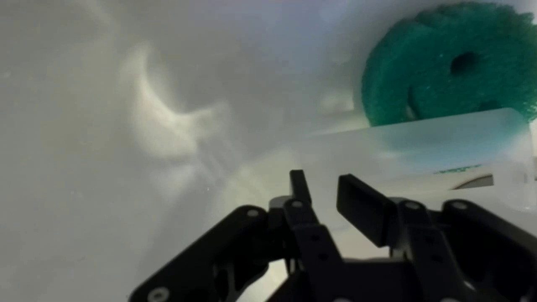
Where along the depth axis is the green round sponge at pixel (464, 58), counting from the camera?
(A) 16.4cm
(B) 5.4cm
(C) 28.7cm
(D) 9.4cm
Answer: (A) 16.4cm
